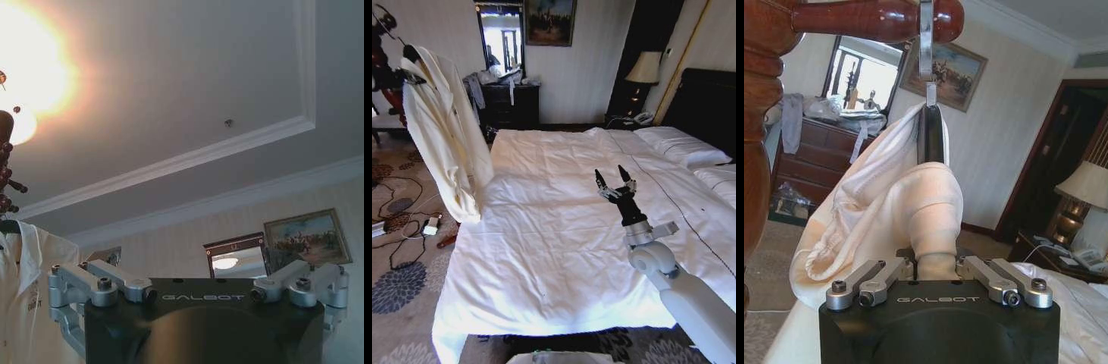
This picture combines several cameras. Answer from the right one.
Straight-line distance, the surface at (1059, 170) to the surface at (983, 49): 1.64 m.
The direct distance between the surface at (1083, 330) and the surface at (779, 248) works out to 1.98 m.
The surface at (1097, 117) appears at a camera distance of 3.32 m.
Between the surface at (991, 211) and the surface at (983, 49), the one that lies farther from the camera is the surface at (991, 211).
